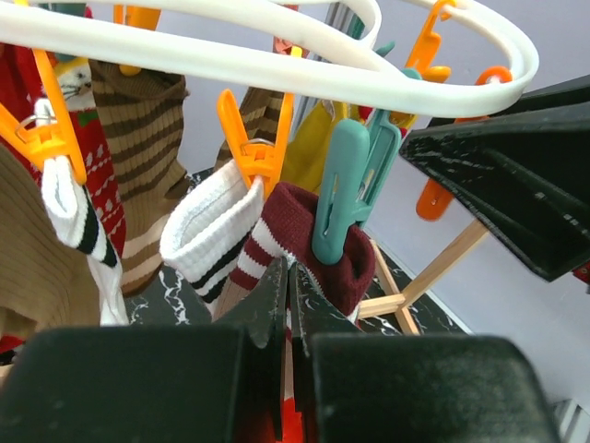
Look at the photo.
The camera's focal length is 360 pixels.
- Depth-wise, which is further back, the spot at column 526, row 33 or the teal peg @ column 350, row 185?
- The spot at column 526, row 33
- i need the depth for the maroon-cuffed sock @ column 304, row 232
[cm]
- 14.6 cm
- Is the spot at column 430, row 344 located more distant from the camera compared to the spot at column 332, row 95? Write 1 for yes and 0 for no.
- 0
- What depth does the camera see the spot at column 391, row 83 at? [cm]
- 12.0 cm
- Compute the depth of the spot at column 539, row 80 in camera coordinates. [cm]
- 46.5 cm
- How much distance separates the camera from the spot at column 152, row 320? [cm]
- 51.4 cm
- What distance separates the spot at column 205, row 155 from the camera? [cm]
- 70.2 cm
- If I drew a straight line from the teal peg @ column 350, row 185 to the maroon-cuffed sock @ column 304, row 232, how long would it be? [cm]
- 2.8 cm
